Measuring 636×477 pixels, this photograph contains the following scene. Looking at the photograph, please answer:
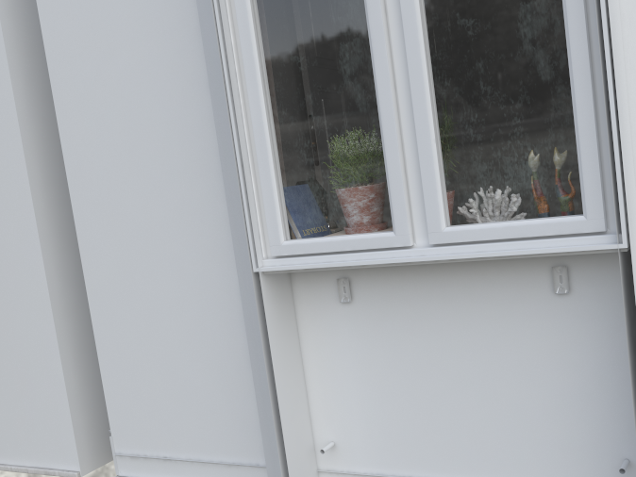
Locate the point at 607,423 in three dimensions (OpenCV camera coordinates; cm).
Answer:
(79, 50, 227)

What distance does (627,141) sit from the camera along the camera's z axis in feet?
6.76

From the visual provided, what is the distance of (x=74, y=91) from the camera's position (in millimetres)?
3041

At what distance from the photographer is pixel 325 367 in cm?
269

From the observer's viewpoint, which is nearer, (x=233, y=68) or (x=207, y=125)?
(x=233, y=68)

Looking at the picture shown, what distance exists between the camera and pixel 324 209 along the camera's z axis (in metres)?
2.47

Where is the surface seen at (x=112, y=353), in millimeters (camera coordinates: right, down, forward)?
(-777, 434, 3142)

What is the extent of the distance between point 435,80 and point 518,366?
83cm

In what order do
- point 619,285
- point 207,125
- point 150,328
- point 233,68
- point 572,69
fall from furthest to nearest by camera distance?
point 150,328
point 207,125
point 233,68
point 619,285
point 572,69

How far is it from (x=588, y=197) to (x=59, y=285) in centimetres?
212

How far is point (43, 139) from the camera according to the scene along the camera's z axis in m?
3.31

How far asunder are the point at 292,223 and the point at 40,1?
135 centimetres

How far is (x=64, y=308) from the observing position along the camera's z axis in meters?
3.33

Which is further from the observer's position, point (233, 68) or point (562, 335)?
point (233, 68)

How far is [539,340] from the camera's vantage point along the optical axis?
91.8 inches

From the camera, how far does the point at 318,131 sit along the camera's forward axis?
8.02 ft

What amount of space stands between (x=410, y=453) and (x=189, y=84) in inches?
54.9

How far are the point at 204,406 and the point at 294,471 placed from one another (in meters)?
0.49

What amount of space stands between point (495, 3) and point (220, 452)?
1.77 m

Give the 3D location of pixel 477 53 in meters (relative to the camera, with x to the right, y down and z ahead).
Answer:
(0.41, -0.48, 2.18)

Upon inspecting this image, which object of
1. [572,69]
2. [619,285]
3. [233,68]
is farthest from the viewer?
[233,68]

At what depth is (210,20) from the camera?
2.68m
